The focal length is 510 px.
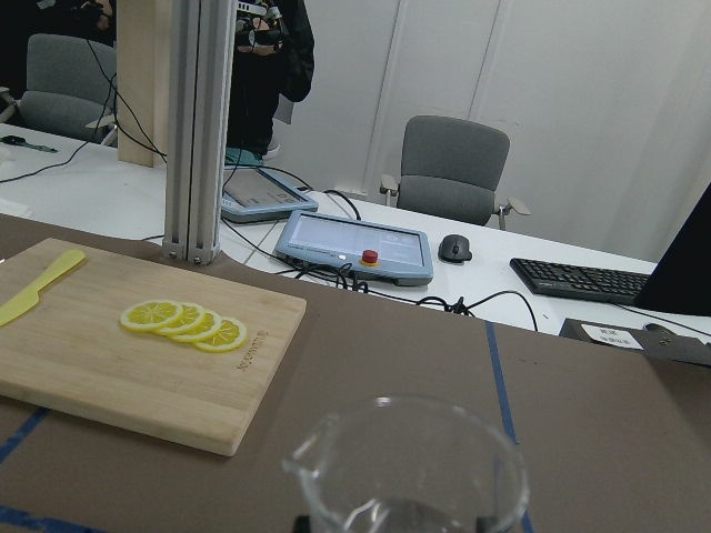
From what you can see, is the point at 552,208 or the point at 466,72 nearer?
the point at 466,72

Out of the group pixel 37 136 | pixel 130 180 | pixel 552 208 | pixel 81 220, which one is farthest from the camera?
pixel 552 208

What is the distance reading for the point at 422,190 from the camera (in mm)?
2097

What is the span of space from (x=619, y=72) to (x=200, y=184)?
2274 mm

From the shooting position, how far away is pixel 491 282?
1042 millimetres

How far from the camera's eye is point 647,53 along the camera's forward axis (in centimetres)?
223.5

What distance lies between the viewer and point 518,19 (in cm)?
222.4

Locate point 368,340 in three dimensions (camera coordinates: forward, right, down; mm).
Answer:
(589, 13, 87)

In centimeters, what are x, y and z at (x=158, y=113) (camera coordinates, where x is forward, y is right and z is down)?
(126.1, -48.7, -37.1)

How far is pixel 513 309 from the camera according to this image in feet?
3.124

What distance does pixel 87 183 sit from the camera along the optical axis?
1.120m

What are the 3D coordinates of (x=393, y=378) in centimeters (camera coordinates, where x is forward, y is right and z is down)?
(53.7, 3.9, 11.9)

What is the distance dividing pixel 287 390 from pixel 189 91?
1.135 ft

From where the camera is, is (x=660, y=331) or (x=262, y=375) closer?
(x=262, y=375)

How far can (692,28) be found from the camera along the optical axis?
2.175 meters

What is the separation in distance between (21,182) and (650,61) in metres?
2.419

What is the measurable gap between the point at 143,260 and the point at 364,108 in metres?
1.976

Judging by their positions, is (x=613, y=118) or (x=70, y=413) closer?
(x=70, y=413)

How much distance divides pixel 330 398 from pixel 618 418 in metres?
0.309

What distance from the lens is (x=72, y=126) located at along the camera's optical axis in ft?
7.305

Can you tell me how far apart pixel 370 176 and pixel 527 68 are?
0.862 metres

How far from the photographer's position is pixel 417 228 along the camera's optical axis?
1.232 meters

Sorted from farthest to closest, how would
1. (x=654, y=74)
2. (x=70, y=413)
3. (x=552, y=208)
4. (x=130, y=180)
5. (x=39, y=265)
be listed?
(x=552, y=208) → (x=654, y=74) → (x=130, y=180) → (x=39, y=265) → (x=70, y=413)
